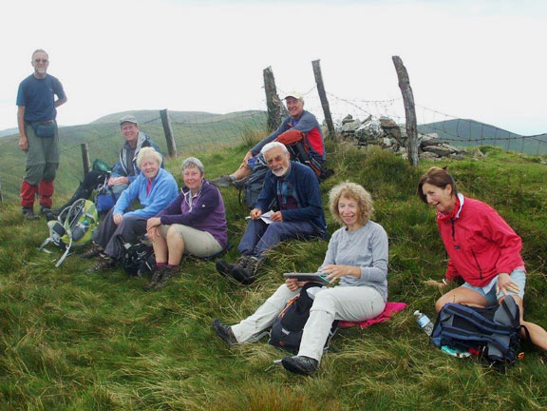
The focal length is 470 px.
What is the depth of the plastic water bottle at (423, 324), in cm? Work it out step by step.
Opposite edges: (414, 311), (432, 332)
Actual size ≈ 21.4 cm
Size in pixels = √((432 - 414)² + (332 - 311)²) = 28 px
Depth = focal length × actual size / size in pixels = 470 × 21.4 / 28 = 359.2 cm
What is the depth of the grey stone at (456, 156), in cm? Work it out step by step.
Opposite edges: (448, 156), (464, 157)
Actual size ≈ 31.4 cm
Size in pixels = √((464 - 448)² + (157 - 156)²) = 16 px
Depth = focal length × actual size / size in pixels = 470 × 31.4 / 16 = 922.4 cm
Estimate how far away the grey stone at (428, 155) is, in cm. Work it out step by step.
Opposite edges: (419, 156), (437, 155)
Actual size ≈ 35.0 cm
Size in pixels = √((437 - 419)² + (156 - 155)²) = 18 px
Depth = focal length × actual size / size in pixels = 470 × 35.0 / 18 = 913.9 cm
